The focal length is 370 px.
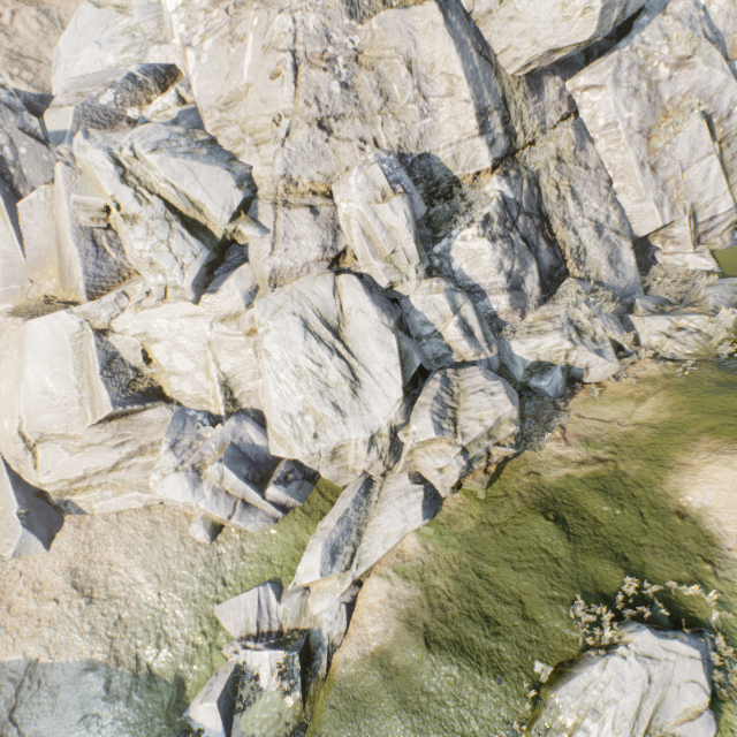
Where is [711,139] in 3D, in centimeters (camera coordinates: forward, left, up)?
(1268, -1179, 787)

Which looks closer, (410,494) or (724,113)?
(410,494)

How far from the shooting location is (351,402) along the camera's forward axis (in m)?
11.4

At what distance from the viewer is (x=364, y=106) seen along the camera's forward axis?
1228cm

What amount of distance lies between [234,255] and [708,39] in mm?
17624

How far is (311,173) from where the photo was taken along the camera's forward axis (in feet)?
40.3

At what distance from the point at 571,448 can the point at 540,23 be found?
13.2 metres

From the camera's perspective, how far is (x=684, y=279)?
561 inches

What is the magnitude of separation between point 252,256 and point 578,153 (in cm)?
1228

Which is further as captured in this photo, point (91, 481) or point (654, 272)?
point (654, 272)

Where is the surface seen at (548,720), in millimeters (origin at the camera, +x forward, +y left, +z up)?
(7195, -3519, -6869)

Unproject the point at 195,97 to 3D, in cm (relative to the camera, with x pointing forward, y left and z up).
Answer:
(1327, 624, 977)

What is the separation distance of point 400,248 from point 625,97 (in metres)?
9.49

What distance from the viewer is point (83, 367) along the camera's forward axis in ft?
41.9

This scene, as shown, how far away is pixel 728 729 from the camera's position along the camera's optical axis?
6625 millimetres

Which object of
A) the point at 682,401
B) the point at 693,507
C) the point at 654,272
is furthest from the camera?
the point at 654,272

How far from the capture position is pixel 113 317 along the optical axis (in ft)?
41.9

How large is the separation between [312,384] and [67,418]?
29.3 ft

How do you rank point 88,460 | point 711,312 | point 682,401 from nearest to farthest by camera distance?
1. point 682,401
2. point 711,312
3. point 88,460

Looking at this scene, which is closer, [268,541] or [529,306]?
[268,541]

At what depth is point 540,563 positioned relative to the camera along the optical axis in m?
9.22

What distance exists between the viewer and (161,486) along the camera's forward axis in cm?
1255

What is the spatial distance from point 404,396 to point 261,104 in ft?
35.4
